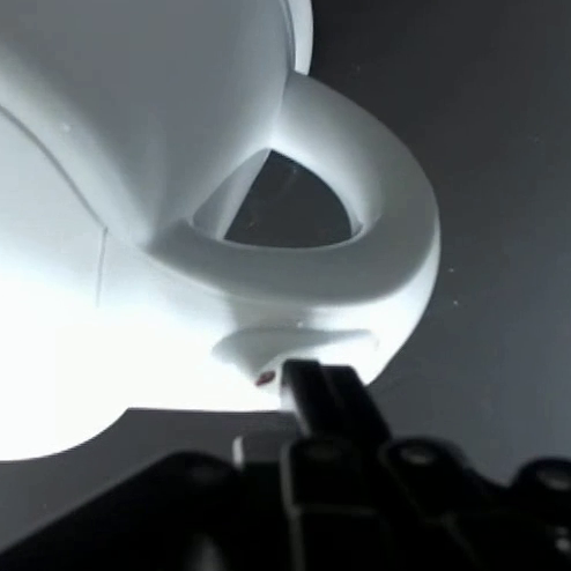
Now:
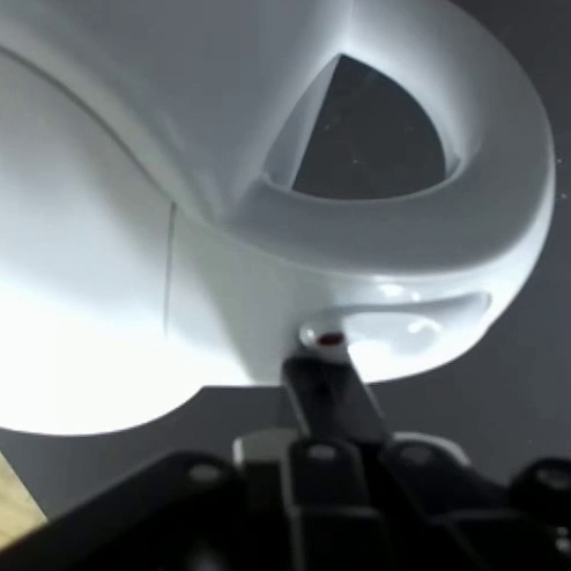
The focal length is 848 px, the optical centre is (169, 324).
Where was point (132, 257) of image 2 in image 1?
[68, 280]
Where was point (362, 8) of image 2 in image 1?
[289, 111]
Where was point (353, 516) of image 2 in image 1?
on the gripper
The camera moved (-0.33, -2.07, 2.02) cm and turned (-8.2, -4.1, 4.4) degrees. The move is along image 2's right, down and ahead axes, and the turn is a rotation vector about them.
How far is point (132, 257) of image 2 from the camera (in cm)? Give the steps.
Same point in image 1: (68, 280)
Lens distortion: small
With the camera's turn undone = (68, 280) rotated by (8.2, 4.1, -4.4) degrees = (120, 163)
Shift in y = 163 - 257 = -94 px
Pixels from centre = 163 - 324 = -161 px
Depth = (focal length × move down - pixels from centre × move ahead) / shift = (848 × (-2.07) - (-161) × 2.02) / (-94) = (-1755.36 - (-325.22)) / (-94) = -1430.14 / (-94) = 15.2 cm
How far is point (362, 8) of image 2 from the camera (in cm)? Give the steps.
Same point in image 1: (289, 111)
Lens distortion: small
With the camera's turn undone = (289, 111) rotated by (8.2, 4.1, -4.4) degrees = (337, -39)
Shift in y = -39 - 8 = -47 px
Pixels from centre = -39 - 324 = -363 px
Depth = (focal length × move down - pixels from centre × move ahead) / shift = (848 × (-2.07) - (-363) × 2.02) / (-47) = (-1755.36 - (-733.26)) / (-47) = -1022.1 / (-47) = 21.7 cm
